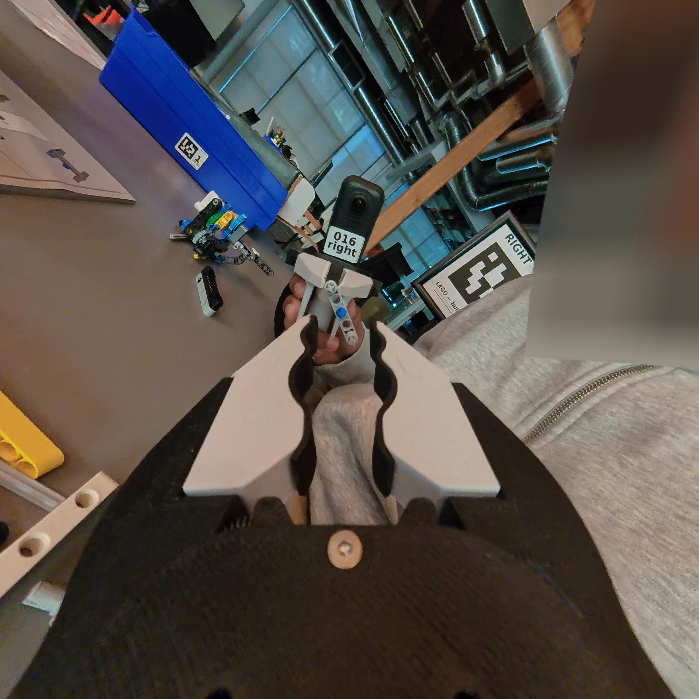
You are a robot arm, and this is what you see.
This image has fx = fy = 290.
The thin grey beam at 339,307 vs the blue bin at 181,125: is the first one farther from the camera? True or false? false
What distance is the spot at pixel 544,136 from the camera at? ~217.6cm
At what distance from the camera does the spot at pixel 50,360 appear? ~12.1cm
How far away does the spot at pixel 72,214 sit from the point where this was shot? ~18.9cm
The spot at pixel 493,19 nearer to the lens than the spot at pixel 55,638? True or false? false
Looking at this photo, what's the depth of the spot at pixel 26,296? ~13.1cm
